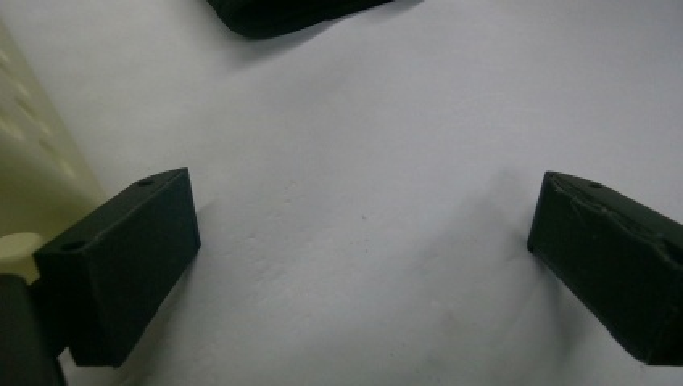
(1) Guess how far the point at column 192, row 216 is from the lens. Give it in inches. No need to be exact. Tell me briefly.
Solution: 3 inches from the camera.
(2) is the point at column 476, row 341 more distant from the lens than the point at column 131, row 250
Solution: yes
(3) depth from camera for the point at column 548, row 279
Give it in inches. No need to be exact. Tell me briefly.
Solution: Roughly 4 inches from the viewpoint.
